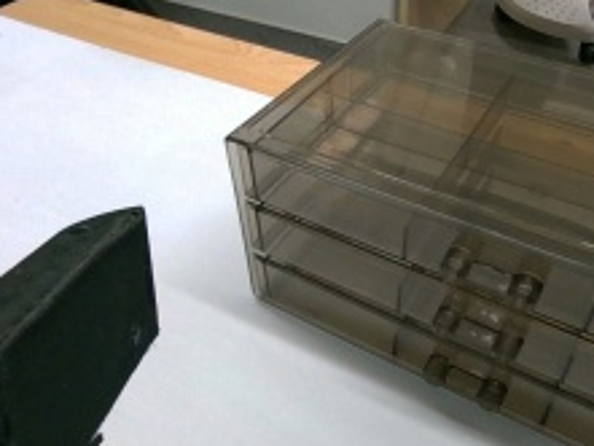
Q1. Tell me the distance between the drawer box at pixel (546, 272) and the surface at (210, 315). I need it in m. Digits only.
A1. 0.175

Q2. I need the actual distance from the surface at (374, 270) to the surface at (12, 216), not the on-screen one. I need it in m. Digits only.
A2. 0.243

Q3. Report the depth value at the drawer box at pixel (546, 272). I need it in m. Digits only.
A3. 0.190

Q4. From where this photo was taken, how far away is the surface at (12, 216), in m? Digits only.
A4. 0.373

